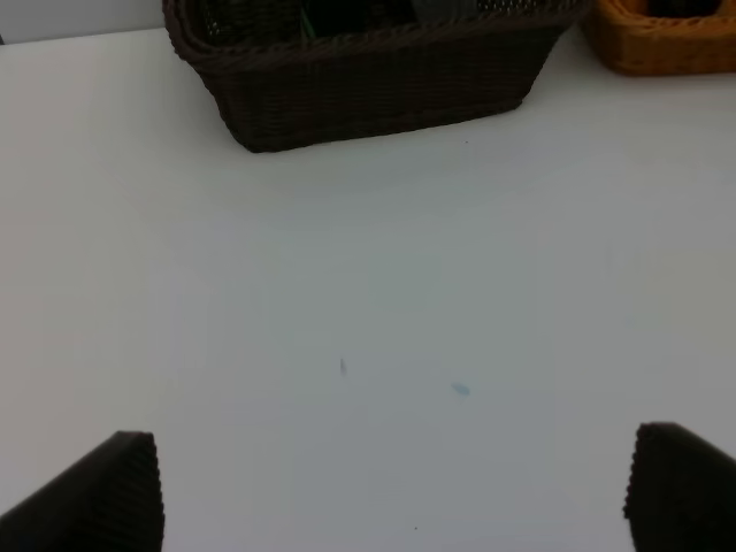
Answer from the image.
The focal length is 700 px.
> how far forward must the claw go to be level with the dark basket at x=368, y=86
Approximately 42.0 cm.
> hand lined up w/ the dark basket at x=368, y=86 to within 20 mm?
Yes.
